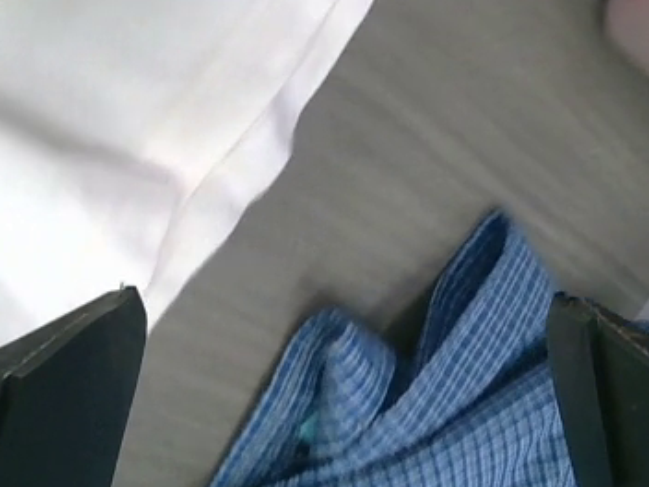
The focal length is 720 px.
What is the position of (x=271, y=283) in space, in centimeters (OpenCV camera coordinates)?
(-2.0, 1.5, 28.7)

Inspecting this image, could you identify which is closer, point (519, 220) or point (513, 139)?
point (513, 139)

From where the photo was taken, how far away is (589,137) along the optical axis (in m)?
0.333

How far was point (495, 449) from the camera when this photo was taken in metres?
0.316

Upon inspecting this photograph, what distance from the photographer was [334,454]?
28.8 centimetres

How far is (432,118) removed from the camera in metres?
0.289

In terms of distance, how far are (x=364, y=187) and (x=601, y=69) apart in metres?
0.128

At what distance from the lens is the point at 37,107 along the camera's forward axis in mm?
218

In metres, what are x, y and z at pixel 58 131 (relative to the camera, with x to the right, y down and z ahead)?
(-0.081, -0.034, 0.224)

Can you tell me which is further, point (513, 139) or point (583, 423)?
point (513, 139)

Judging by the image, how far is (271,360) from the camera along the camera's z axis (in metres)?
0.301

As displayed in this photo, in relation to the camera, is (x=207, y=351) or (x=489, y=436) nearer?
(x=207, y=351)

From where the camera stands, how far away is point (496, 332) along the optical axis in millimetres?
318

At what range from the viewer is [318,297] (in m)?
0.300

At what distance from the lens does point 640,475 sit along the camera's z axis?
104mm

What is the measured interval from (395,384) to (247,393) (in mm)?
61

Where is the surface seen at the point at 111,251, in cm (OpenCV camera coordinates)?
(-7.0, 0.3, 24.1)

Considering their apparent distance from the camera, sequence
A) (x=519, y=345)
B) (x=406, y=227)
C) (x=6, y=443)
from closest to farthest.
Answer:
(x=6, y=443), (x=406, y=227), (x=519, y=345)

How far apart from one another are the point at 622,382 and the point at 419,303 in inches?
8.43

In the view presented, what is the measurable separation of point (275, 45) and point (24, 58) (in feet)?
0.254

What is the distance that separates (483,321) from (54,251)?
0.178m

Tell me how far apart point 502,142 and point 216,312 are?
0.141 m

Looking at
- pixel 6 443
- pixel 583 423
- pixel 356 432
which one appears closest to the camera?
pixel 6 443
